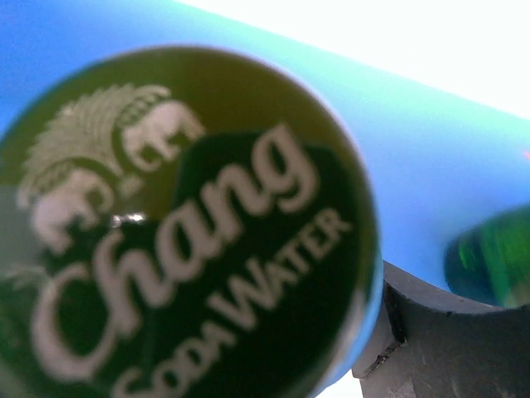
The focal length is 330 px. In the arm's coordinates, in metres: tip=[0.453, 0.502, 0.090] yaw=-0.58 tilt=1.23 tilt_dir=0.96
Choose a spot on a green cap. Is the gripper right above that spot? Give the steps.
Green cap: pixel (127, 162)
Going straight down, the gripper lands at: (254, 255)
Gap right in the image ≈ -0.033 m
Gap up in the image ≈ -0.004 m
Image right, in the arm's axes = (cos(yaw), sin(yaw)) = (cos(-0.58), sin(-0.58)) = (0.836, -0.548)
Image up, in the arm's axes = (-sin(yaw), cos(yaw)) = (0.548, 0.836)
Move = gap right * image right + gap up * image up = -0.033 * (0.836, -0.548) + (-0.004) * (0.548, 0.836) = (-0.030, 0.015) m
Target = tip + move = (0.453, 0.502) + (-0.030, 0.015) = (0.423, 0.517) m
Length of the move = sqrt((-0.030)^2 + 0.015^2) = 0.034 m
Lined up (within 0.02 m)? 0.034 >= 0.02, so no
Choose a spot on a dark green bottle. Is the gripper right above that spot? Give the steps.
Dark green bottle: pixel (490, 279)
Going straight down, the gripper lands at: (254, 255)
Gap right in the image ≈ 0.131 m
Gap up in the image ≈ -0.014 m
Image right, in the arm's axes = (cos(yaw), sin(yaw)) = (cos(-0.58), sin(-0.58)) = (0.836, -0.548)
Image up, in the arm's axes = (-sin(yaw), cos(yaw)) = (0.548, 0.836)
Move = gap right * image right + gap up * image up = 0.131 * (0.836, -0.548) + (-0.014) * (0.548, 0.836) = (0.102, -0.083) m
Target = tip + move = (0.453, 0.502) + (0.102, -0.083) = (0.555, 0.419) m
Length of the move = sqrt(0.102^2 + (-0.083)^2) = 0.132 m
Lined up (within 0.02 m)? 0.132 >= 0.02, so no
